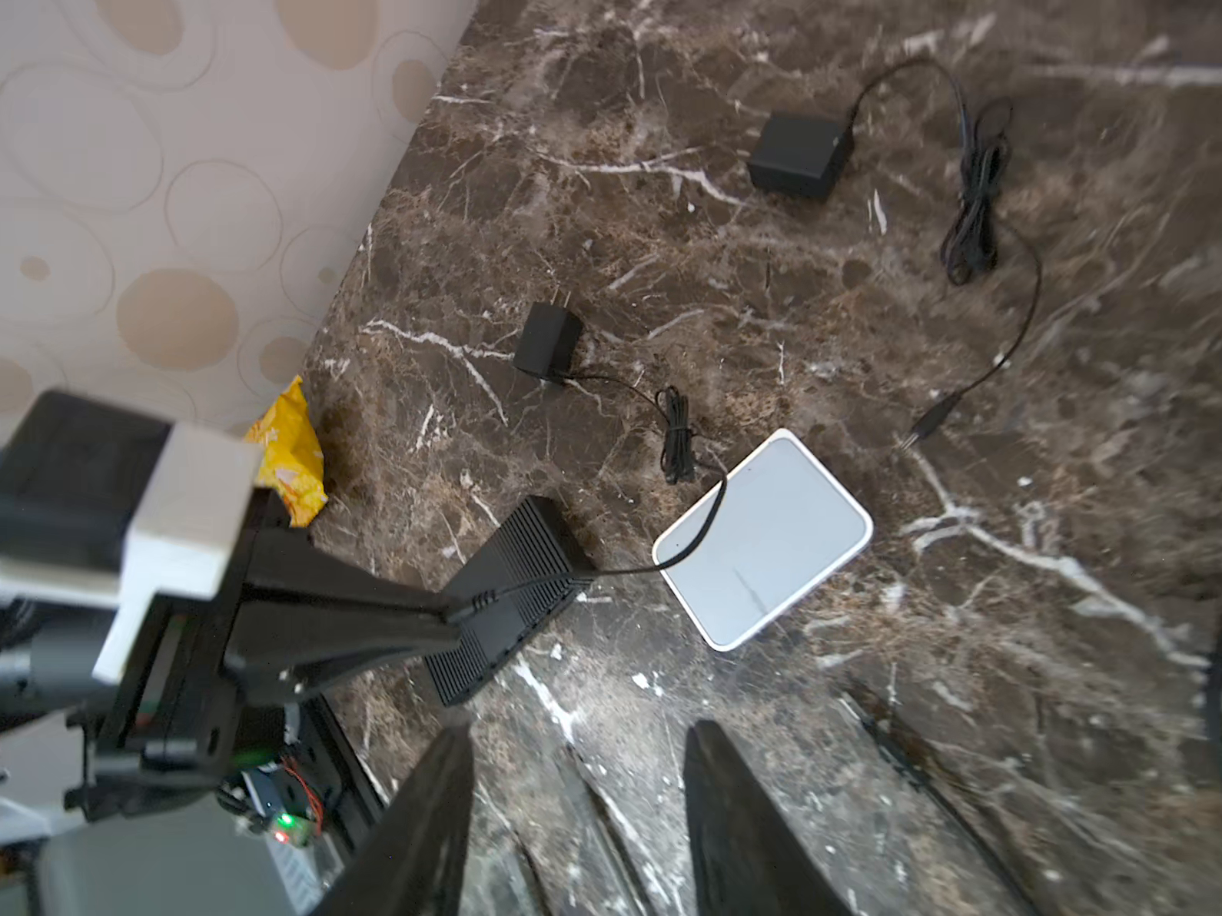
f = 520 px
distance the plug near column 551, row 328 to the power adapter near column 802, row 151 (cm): 18.7
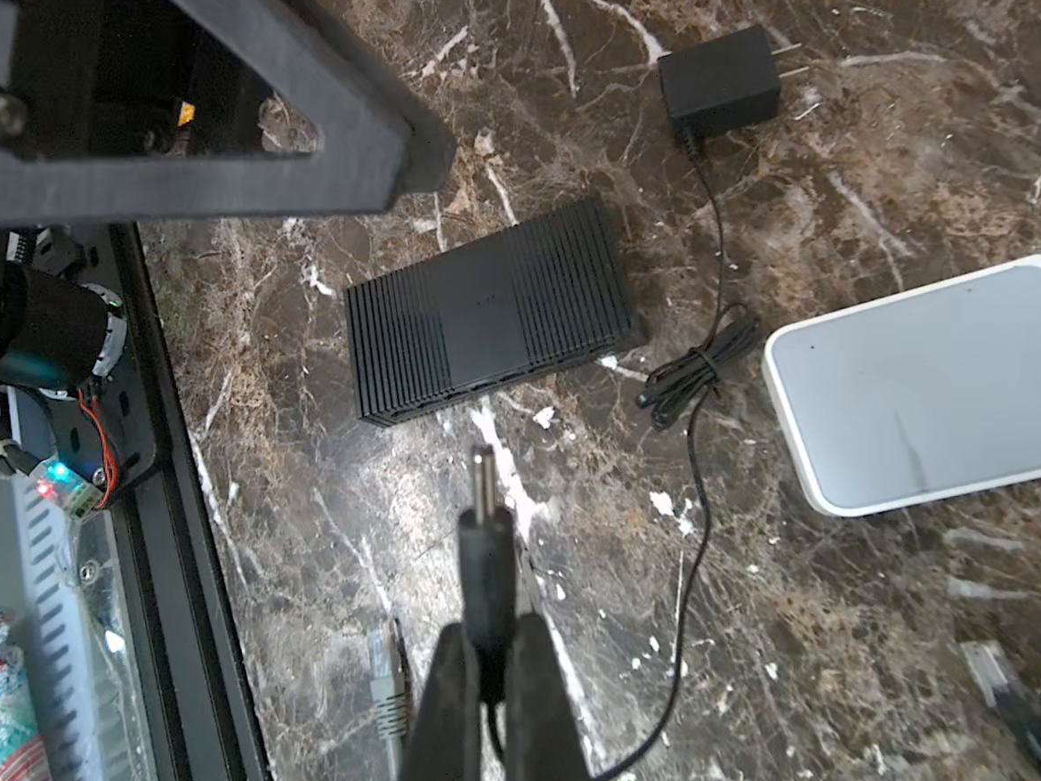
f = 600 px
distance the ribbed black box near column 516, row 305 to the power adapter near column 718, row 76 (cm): 13.7
